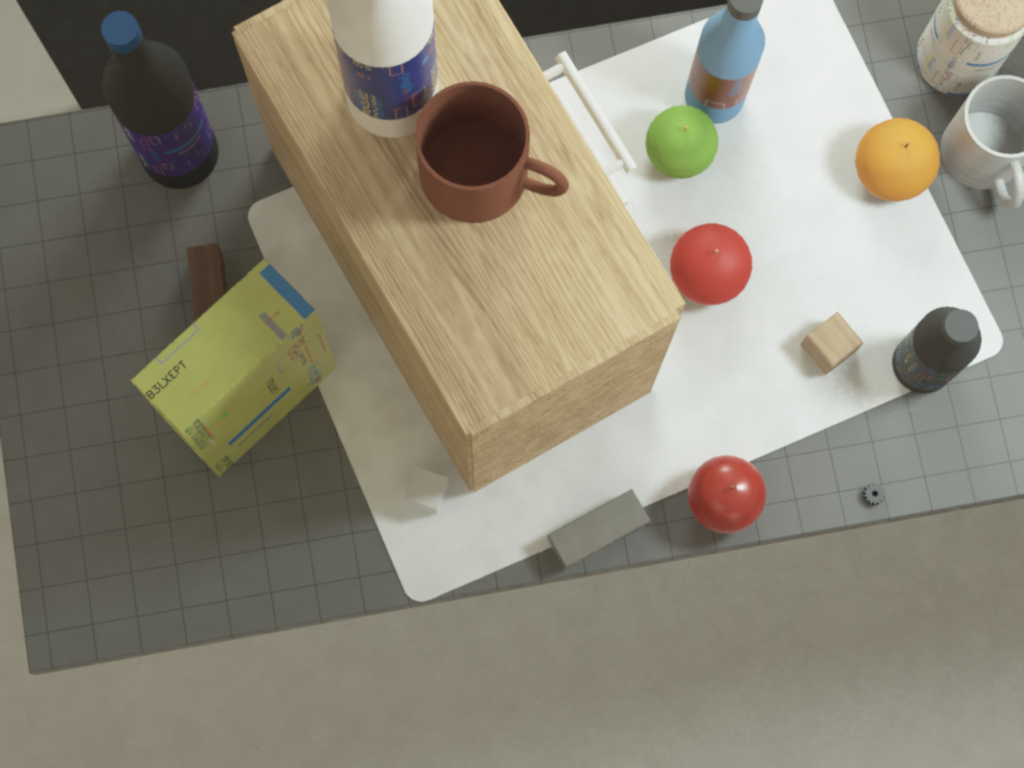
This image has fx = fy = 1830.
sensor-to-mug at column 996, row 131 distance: 5.9 feet.
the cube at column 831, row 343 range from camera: 5.6 feet.
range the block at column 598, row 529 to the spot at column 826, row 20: 1.9 feet.
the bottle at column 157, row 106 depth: 5.2 feet.
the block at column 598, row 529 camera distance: 5.6 feet.
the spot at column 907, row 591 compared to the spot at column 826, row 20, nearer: The spot at column 826, row 20.
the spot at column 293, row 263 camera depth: 5.8 feet.
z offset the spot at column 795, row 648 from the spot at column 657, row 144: 2.5 feet.
